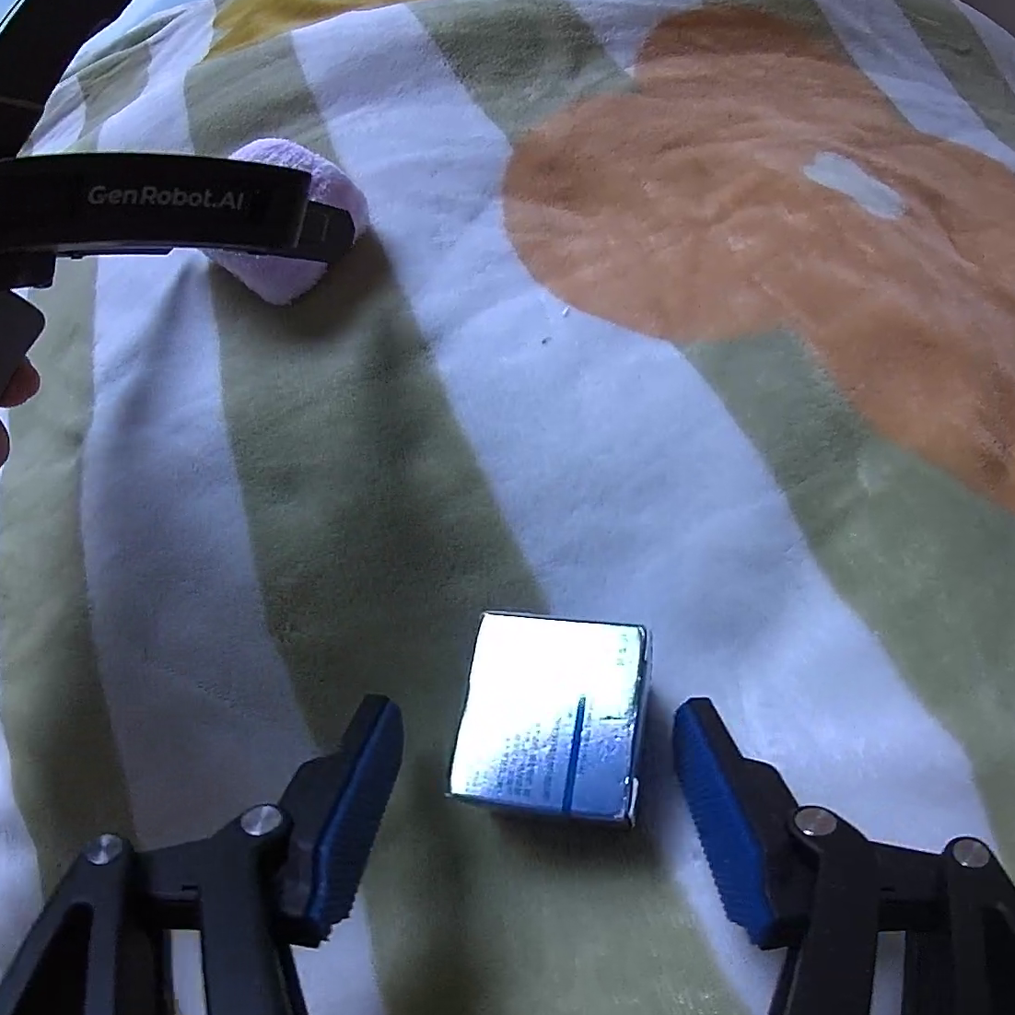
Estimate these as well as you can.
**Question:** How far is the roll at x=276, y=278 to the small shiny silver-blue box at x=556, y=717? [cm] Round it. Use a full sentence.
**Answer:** The small shiny silver-blue box lies at a distance from the roll of about 16 centimetres.

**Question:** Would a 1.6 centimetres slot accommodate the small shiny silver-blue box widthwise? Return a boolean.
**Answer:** false

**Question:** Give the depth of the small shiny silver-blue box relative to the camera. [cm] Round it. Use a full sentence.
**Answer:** From the viewpoint of this photo, the small shiny silver-blue box is 10 centimetres away.

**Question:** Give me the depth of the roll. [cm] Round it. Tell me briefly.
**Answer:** The roll is at a depth of 16 centimetres.

